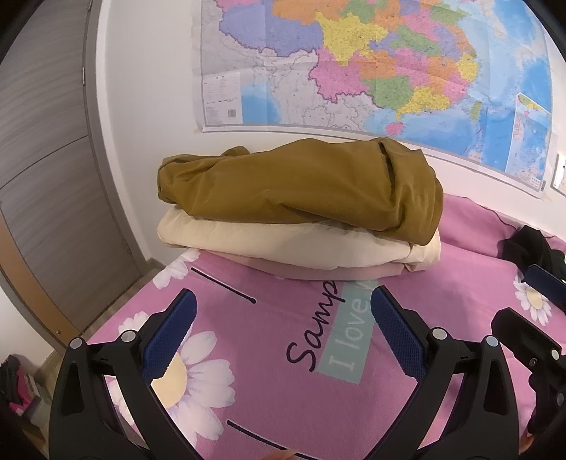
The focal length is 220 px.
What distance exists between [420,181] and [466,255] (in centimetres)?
22.3

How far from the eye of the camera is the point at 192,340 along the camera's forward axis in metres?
0.213

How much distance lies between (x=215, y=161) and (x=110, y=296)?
1.329 m

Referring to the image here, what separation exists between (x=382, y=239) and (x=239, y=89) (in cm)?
45.9

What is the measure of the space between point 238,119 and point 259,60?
0.161 meters

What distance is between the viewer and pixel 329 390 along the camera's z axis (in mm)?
167

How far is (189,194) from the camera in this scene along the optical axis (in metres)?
0.301

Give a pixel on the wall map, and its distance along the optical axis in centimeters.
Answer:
(354, 64), 31.0 centimeters

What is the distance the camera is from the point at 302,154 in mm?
273

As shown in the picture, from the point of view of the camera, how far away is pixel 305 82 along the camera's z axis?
14.74 inches

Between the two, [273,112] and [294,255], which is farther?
[273,112]

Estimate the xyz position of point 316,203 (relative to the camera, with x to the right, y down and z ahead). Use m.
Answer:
(0.037, -0.030, 0.228)

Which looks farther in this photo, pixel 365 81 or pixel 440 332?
pixel 365 81

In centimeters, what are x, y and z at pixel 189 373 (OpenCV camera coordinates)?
(-9.6, 14.9, 17.9)

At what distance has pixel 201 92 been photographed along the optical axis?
1.586ft

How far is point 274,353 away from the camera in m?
0.204

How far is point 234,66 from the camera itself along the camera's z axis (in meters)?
0.408

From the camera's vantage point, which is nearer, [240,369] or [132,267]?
[240,369]

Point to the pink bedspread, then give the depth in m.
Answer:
[318,389], 0.168 m
